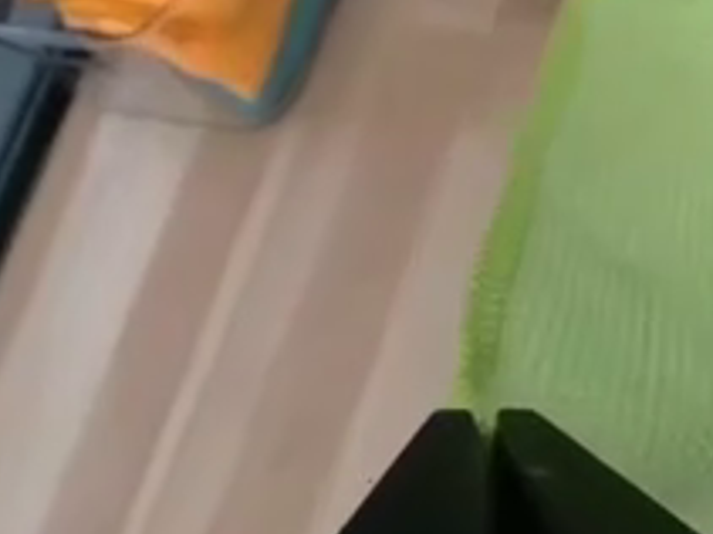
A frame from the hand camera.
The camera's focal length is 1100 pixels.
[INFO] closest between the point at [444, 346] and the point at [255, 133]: the point at [444, 346]
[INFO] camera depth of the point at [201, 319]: 20.6 inches
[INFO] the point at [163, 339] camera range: 20.8 inches
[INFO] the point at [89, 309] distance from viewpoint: 22.0 inches
